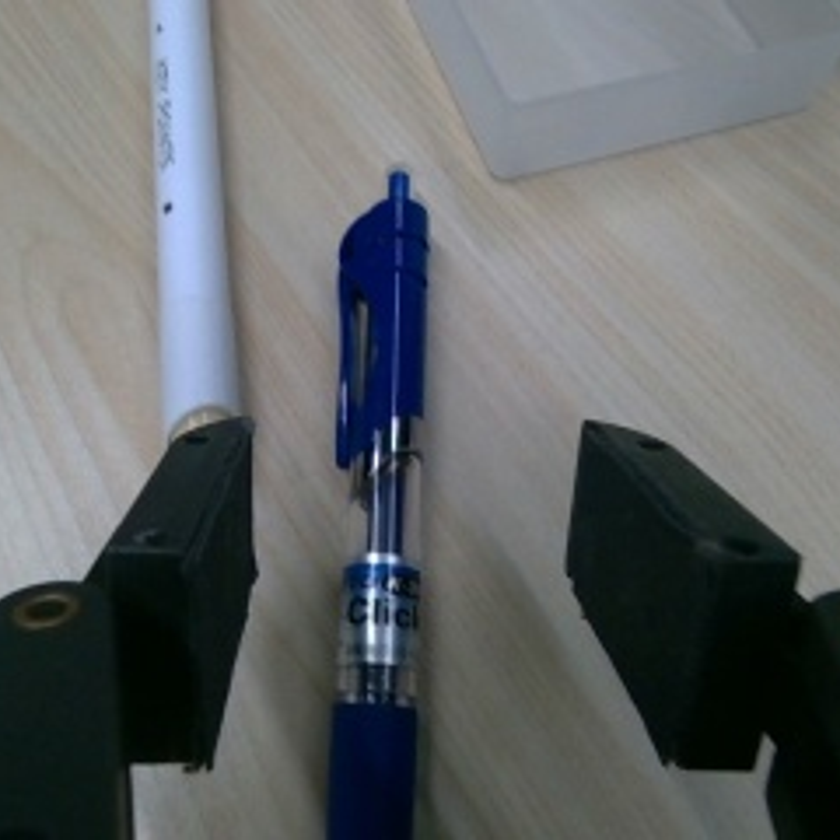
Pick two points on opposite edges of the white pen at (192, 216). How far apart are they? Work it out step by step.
Real size ~ 1.1 cm
Opposite edges: (157, 218), (220, 216)
Apparent size = sqrt((220 - 157)**2 + (218 - 216)**2) = 63 px
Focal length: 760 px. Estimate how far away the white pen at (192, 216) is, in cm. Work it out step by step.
Distance from the camera = focal length * real size / apparent size = 760 * 1.1 / 63 = 13.3 cm
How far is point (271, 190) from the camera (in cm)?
15.2
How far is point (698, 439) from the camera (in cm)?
12.7
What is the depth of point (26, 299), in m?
0.14
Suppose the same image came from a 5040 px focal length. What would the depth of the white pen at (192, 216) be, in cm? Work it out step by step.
Distance from the camera = focal length * real size / apparent size = 5040 * 1.1 / 63 = 88.0 cm
